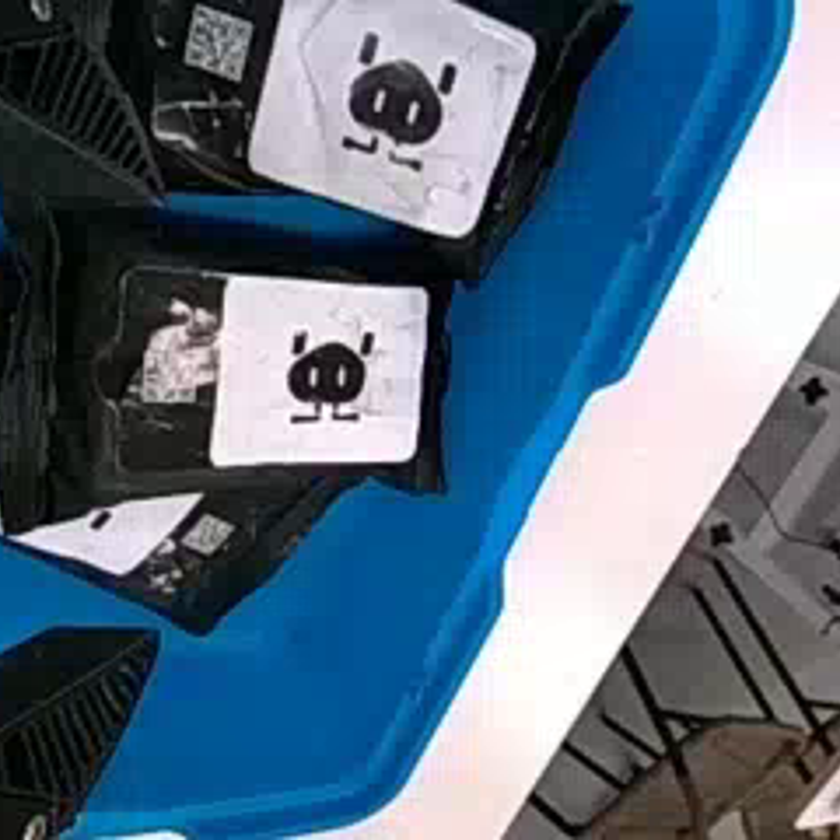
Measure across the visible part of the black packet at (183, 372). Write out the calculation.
Physical size ~ 12.7 cm
Edges: (13, 367), (447, 382)
Size in pixels = sqrt((447 - 13)**2 + (382 - 367)**2) = 434 px
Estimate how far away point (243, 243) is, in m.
0.229
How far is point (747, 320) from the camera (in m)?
0.356
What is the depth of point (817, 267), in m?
0.357
